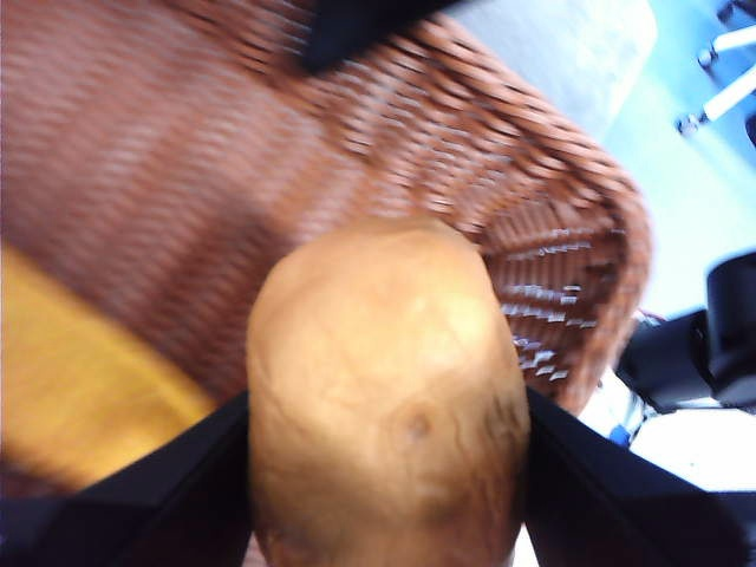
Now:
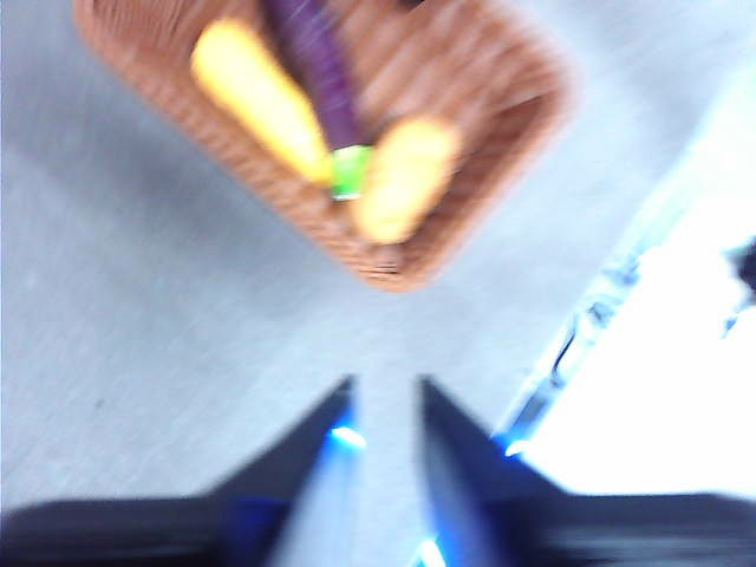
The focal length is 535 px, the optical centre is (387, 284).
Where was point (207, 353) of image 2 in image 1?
out of view
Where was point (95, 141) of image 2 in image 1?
out of view
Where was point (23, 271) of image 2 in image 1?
out of view
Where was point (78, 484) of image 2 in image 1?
out of view
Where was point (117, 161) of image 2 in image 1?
out of view
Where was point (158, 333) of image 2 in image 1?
out of view
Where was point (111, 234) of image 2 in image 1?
out of view
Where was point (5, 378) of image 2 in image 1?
out of view
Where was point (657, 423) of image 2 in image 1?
out of view
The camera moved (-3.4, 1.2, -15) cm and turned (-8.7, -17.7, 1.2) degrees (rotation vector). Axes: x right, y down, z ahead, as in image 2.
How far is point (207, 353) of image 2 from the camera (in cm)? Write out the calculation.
Same point in image 1: out of view, so can't triangulate
Depth ≈ 40.9 cm
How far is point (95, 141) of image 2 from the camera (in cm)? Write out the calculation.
Same point in image 1: out of view, so can't triangulate
Depth ≈ 42.4 cm
